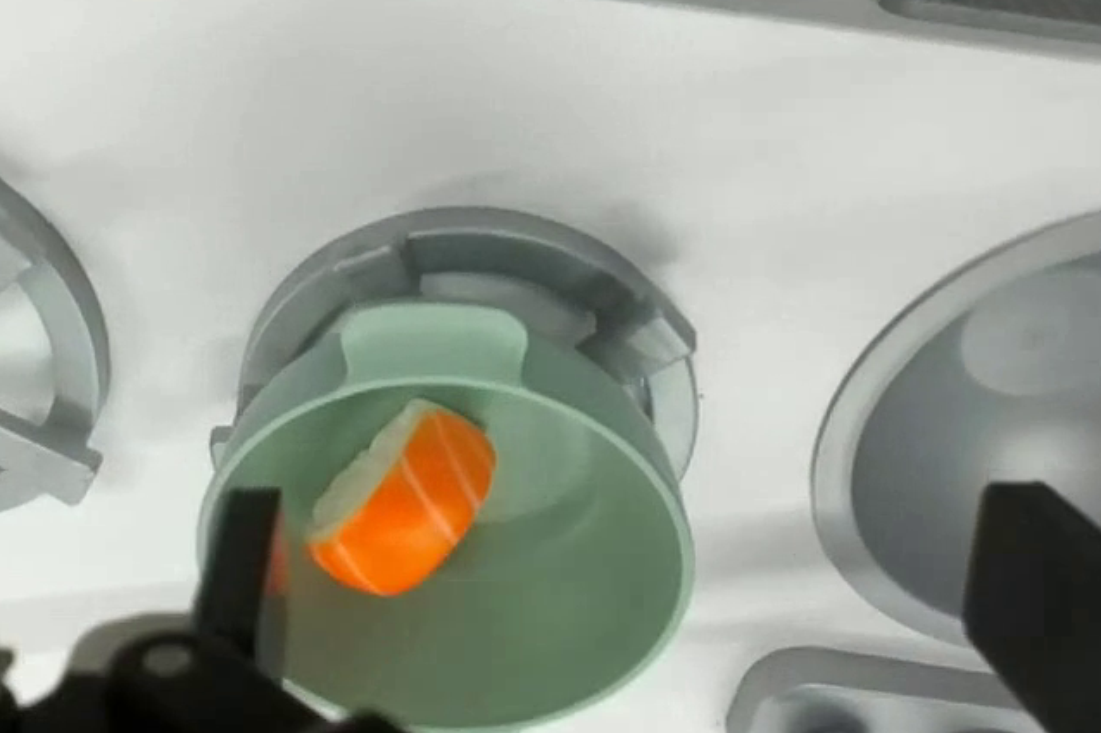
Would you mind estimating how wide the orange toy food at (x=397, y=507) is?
That'd be about 34 millimeters.
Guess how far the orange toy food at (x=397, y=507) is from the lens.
Approximately 311 millimeters.
